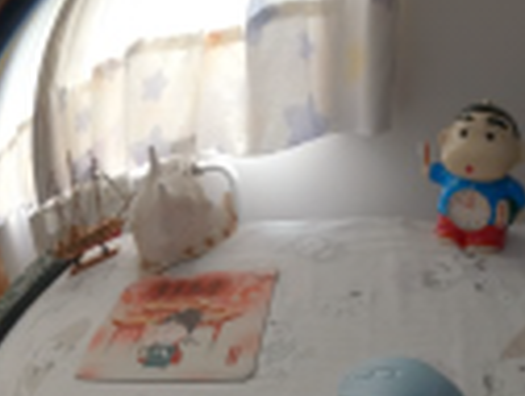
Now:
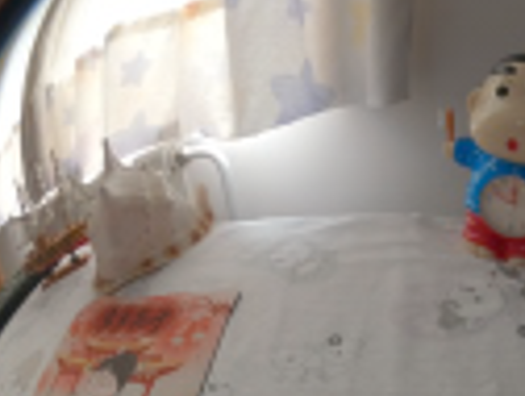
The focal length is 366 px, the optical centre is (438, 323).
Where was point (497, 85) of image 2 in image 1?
[460, 128]
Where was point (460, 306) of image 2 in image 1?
[436, 273]
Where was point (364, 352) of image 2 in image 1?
[376, 299]
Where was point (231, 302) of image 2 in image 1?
[273, 274]
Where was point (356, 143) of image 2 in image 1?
[346, 163]
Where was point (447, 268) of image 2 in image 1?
[425, 253]
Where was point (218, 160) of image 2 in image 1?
[230, 173]
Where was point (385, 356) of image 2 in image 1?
[390, 301]
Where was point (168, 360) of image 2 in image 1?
[231, 311]
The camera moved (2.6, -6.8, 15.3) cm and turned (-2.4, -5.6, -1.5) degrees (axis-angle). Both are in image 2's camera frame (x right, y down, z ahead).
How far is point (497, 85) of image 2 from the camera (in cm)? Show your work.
Match in image 1: (460, 128)
Lens distortion: too large to triangulate
Estimated depth: about 26.8 cm
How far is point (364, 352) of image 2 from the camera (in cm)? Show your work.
Match in image 1: (376, 299)
Lens distortion: small
With the camera's turn undone = (376, 299) rotated by (2.4, 5.6, 1.5) degrees = (413, 283)
Disparity in y = 283 - 352 = -69 px
Pixels from centre = 283 - 323 = -40 px
Depth = (focal length * move down - pixels from centre * move ahead) / disparity = (366 * (-6.8) - (-40) * 15.3) / (-69) = (-2488.8 - (-612)) / (-69) = -1876.8 / (-69) = 27.2 cm
